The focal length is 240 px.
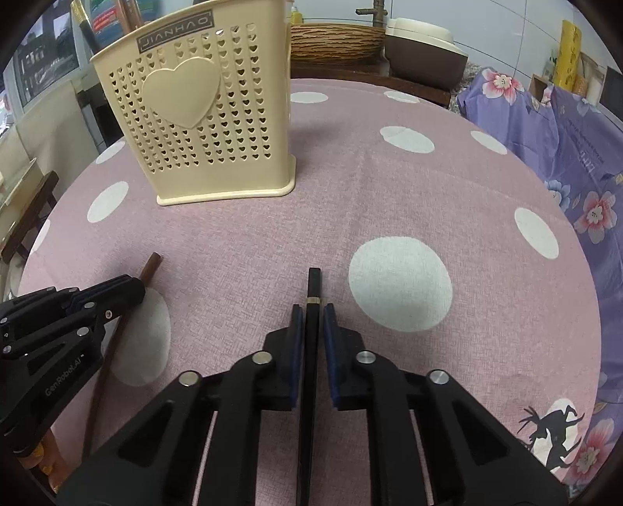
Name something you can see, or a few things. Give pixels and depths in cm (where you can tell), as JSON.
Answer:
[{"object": "woven basket", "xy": [335, 41]}, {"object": "rice cooker", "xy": [424, 51]}, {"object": "purple floral cloth", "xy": [564, 164]}, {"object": "black chopstick", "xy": [313, 284], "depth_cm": 13.5}]

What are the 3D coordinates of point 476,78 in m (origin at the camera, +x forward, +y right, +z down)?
(0.416, 0.462, -0.487)

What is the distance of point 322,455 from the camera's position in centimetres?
8.4

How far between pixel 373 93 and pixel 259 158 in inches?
13.40

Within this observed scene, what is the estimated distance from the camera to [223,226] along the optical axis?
17.0 cm

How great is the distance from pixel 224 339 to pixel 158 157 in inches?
5.74

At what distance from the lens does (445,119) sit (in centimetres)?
31.1

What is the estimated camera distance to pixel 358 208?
0.178 m

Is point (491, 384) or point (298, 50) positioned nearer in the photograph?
point (491, 384)

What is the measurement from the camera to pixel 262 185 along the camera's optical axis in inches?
7.19

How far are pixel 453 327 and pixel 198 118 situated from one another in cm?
20.8

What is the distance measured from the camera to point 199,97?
11.4cm

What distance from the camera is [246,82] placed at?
4.38 inches

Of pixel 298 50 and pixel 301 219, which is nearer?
pixel 301 219

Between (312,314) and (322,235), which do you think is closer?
(312,314)

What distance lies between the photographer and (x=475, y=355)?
4.27 inches

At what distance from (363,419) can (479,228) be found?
0.172m

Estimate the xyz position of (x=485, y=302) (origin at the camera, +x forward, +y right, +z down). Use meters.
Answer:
(0.128, 0.118, 0.035)
